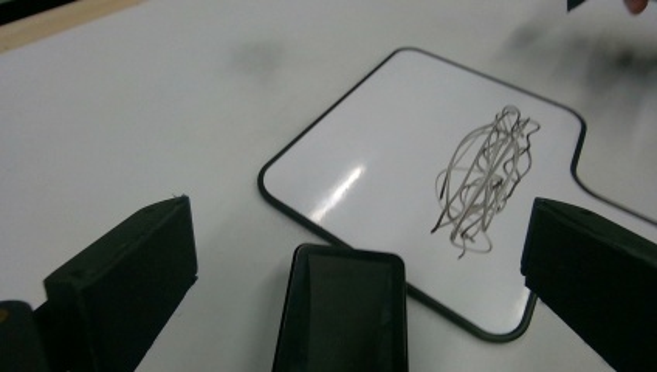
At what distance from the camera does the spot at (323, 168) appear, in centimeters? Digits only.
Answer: 21.2
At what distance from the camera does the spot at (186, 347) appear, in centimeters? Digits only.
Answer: 14.8
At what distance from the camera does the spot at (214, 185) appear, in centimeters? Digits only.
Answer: 20.3
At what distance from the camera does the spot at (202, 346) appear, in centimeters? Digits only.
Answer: 14.9
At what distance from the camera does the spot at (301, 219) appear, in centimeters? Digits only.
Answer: 18.7
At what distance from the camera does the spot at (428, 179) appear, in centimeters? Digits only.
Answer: 21.0
